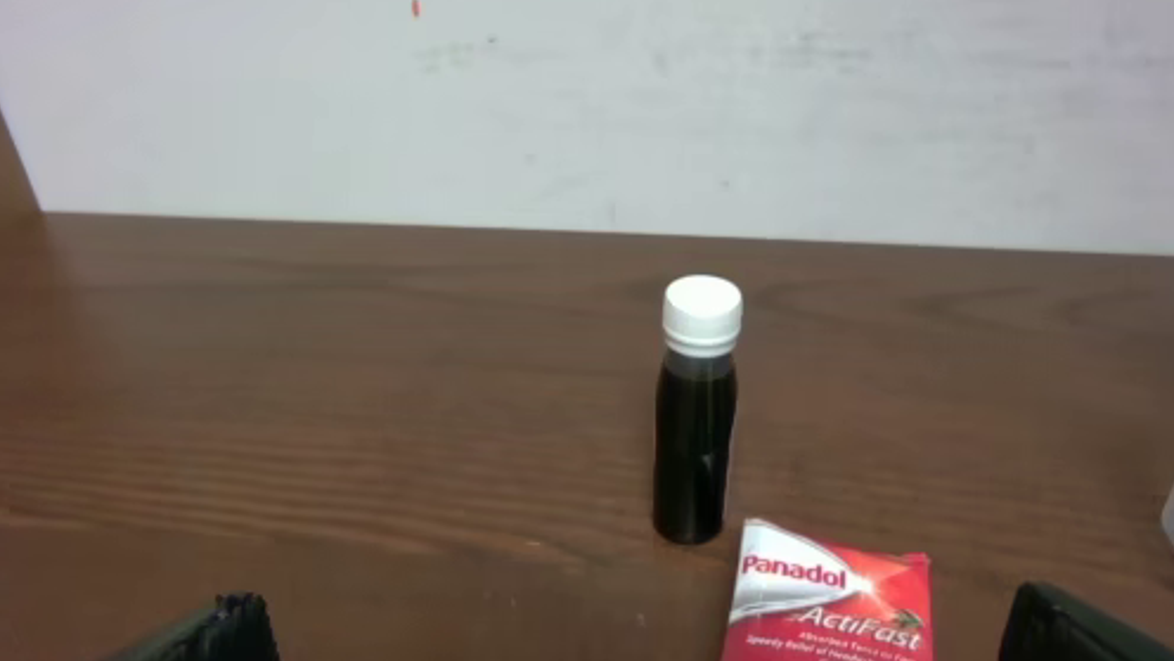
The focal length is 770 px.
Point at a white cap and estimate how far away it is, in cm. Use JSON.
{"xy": [701, 297], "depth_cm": 28.7}
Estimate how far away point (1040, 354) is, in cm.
47.3
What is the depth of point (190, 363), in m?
0.457
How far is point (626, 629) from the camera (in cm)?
29.7
